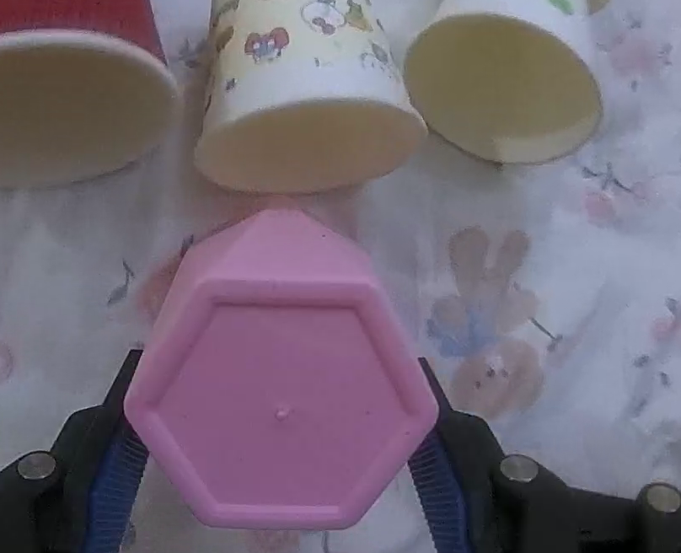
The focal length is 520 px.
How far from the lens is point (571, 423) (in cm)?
19.8

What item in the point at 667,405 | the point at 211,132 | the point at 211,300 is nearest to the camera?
the point at 211,300

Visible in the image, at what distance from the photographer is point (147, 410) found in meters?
0.08

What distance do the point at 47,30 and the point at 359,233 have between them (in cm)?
12.6

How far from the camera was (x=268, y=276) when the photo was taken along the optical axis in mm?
78

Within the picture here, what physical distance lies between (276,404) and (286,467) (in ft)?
0.04

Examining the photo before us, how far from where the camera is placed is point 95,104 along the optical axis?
0.415 ft

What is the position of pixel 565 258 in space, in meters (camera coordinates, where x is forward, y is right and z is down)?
(0.208, 0.096, -0.006)

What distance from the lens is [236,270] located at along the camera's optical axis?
0.259 ft

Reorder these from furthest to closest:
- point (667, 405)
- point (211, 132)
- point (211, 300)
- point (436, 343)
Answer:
point (667, 405) > point (436, 343) > point (211, 132) > point (211, 300)

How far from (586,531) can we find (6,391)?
178 millimetres

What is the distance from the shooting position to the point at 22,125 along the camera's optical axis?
0.12 m

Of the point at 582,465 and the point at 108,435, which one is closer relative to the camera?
the point at 108,435

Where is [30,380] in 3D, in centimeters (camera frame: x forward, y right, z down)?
(15.7, -10.8, 3.9)

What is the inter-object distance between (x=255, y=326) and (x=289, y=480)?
0.089ft

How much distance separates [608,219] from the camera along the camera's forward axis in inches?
8.51

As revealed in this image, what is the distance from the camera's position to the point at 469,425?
3.79 inches

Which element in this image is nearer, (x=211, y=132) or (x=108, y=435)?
(x=108, y=435)

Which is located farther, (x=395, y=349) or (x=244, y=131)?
(x=244, y=131)

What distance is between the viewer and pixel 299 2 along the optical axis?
0.13 metres

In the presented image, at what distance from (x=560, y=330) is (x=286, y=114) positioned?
14.3 cm

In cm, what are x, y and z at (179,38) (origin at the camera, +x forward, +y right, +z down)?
(17.6, -6.0, -9.1)

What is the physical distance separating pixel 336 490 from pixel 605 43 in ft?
0.81
